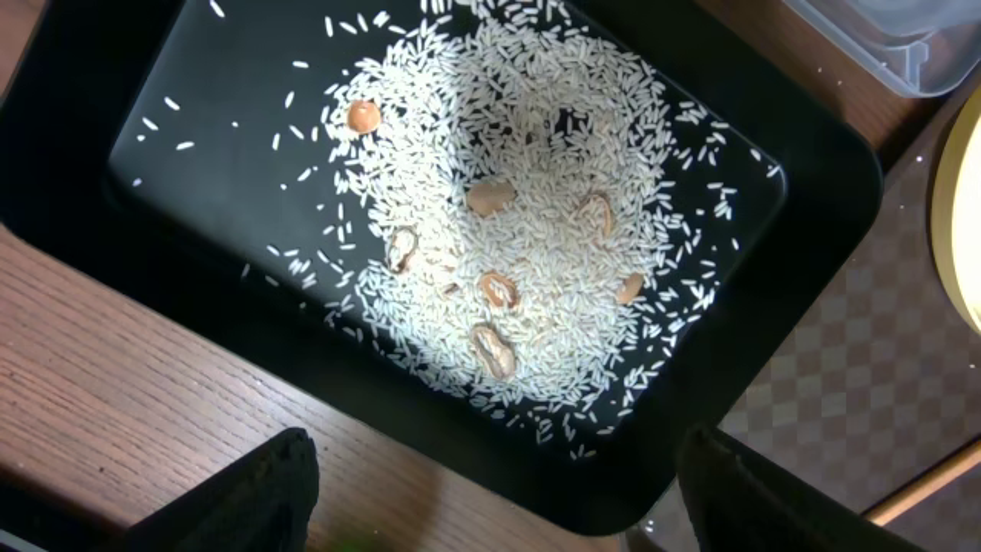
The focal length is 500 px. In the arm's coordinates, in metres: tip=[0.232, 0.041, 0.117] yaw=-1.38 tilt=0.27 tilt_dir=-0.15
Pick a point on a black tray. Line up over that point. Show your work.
Black tray: at (69, 213)
Going straight down, the gripper lands at: (467, 297)
Error right in the picture: about -0.146 m
Error up in the picture: about 0.037 m
Picture right, in the arm's axes = (cos(yaw), sin(yaw)) = (cos(-1.38), sin(-1.38)) = (0.190, -0.982)
Picture up, in the arm's axes = (-sin(yaw), cos(yaw)) = (0.982, 0.190)
Move = error right * picture right + error up * picture up = -0.146 * (0.190, -0.982) + 0.037 * (0.982, 0.190) = (0.009, 0.150) m
Target = tip + move = (0.232, 0.041) + (0.009, 0.150) = (0.241, 0.191) m
Distance to move = sqrt(0.009^2 + 0.150^2) = 0.150 m
Lined up before moving (within 0.02 m)? 0.150 >= 0.02, so no
